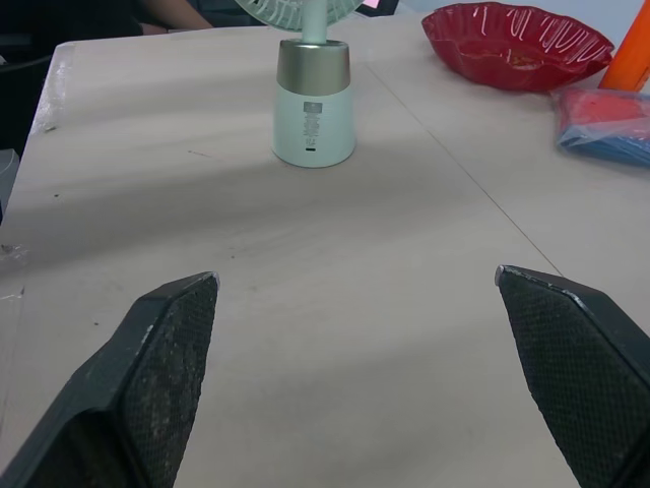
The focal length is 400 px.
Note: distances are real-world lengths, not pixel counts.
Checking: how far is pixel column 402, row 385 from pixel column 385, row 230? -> 0.125 m
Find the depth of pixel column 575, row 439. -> 0.071 m
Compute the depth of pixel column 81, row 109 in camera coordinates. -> 0.422 m
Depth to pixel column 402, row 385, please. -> 0.217 m
